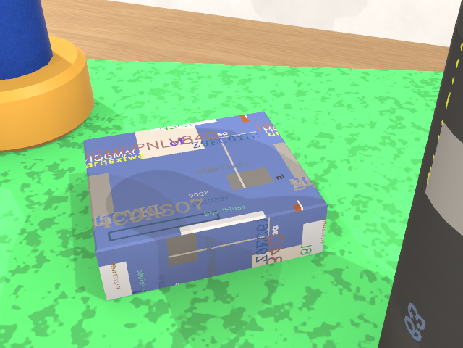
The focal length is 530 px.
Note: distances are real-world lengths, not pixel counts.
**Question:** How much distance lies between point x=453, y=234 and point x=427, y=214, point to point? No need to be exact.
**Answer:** about 10 millimeters

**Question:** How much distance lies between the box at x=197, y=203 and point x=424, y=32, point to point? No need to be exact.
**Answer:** about 438 millimeters

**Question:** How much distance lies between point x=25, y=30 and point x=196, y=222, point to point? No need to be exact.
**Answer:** about 147 millimeters

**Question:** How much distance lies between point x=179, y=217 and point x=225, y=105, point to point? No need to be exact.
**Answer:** about 135 millimeters

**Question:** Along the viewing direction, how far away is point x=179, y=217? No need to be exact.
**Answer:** about 195 millimeters

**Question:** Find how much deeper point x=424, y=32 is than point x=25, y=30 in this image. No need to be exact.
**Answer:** about 284 millimeters

